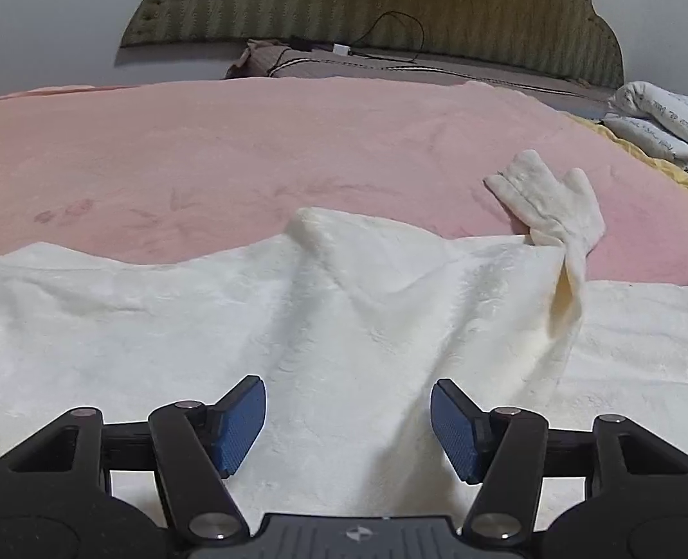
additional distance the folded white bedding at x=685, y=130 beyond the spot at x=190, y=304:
56.7 cm
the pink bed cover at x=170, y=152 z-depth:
43.3 cm
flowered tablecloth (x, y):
flowered tablecloth not found
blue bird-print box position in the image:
can't see any blue bird-print box
